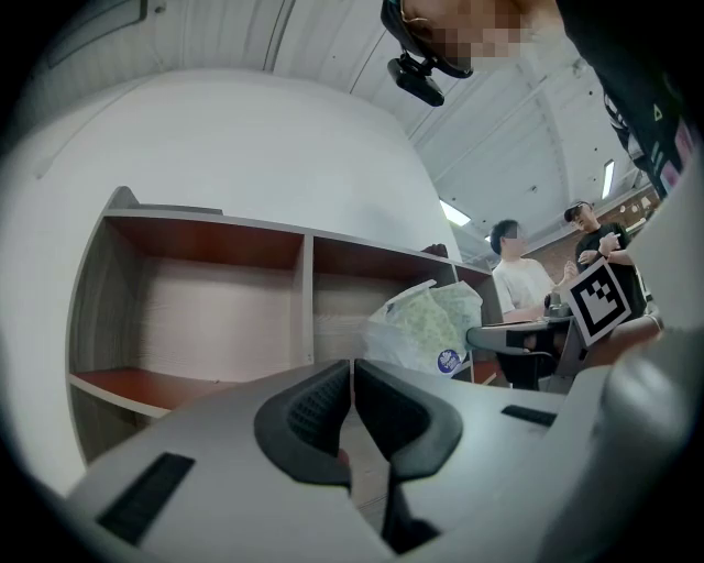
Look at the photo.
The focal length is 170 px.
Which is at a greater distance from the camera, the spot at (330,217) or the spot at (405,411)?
The spot at (330,217).

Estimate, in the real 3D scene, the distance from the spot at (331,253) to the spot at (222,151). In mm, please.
436 mm.

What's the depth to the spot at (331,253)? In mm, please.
255 mm.

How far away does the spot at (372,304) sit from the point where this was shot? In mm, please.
368 mm.

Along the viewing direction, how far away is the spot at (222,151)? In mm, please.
305 mm.

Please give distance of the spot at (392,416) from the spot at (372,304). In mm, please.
301 mm.

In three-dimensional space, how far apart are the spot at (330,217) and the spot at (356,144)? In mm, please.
463 mm.

